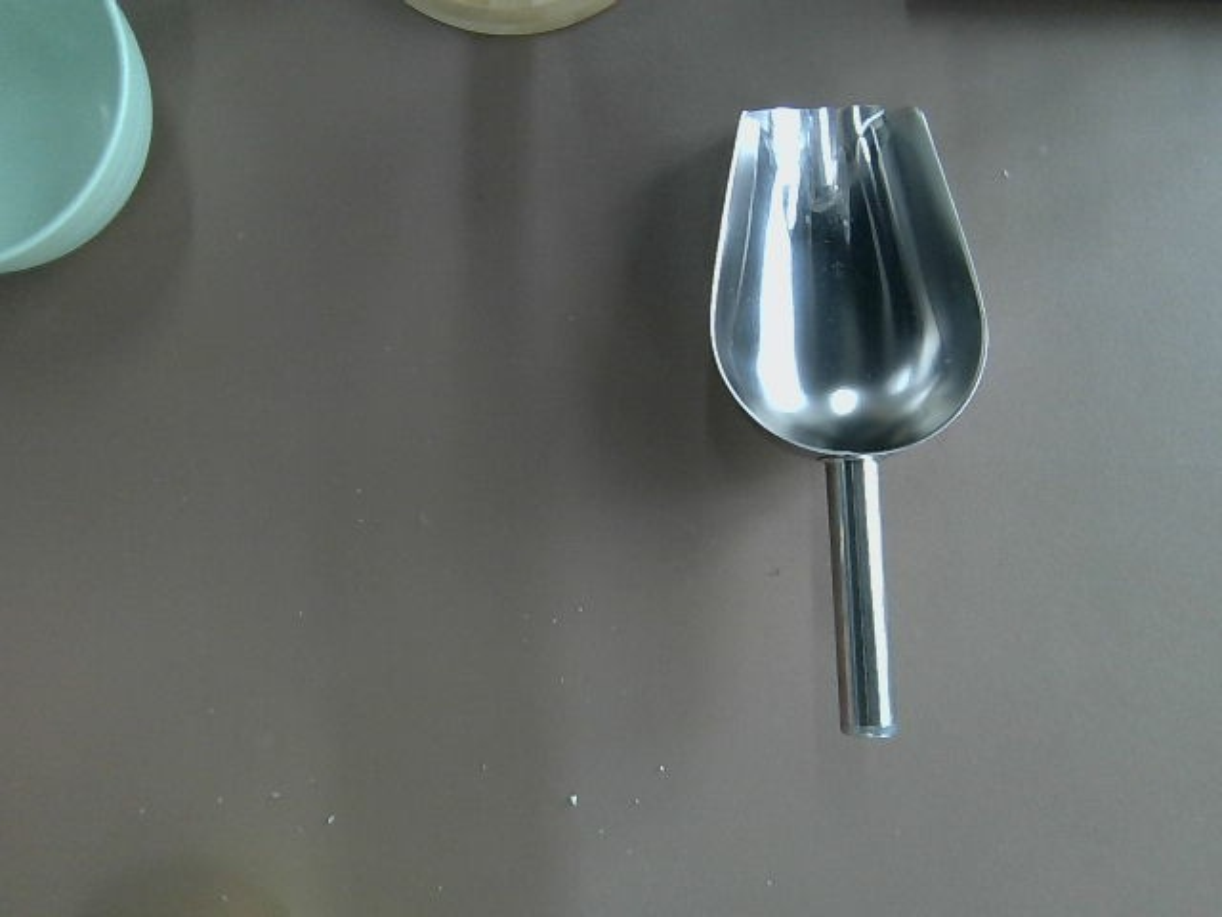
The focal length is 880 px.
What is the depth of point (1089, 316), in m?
0.350
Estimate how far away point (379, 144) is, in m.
0.360
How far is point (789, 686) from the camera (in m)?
0.350
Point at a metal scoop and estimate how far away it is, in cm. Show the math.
Position in the image: (852, 287)
Opposite edges: (848, 107), (848, 732)
Apparent size = 732 − 107 = 625 px
Actual size ≈ 23.1 cm
Distance from the camera = focal length × actual size / apparent size = 880 × 23.1 / 625 = 32.5 cm
